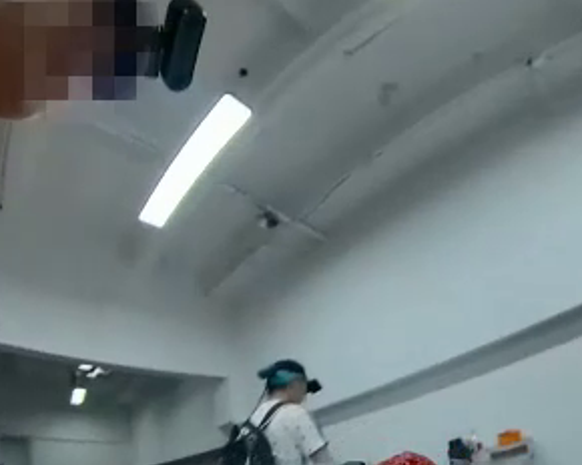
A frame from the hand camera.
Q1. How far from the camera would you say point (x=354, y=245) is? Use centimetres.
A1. 270.4 cm

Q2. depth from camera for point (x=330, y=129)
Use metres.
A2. 2.499 m

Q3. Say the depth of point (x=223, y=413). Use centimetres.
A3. 299.7 cm

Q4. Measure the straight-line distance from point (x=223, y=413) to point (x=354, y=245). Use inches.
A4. 88.2 in

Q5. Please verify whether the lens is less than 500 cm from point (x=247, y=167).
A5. yes

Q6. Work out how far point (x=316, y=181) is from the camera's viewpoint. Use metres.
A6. 2.861 m

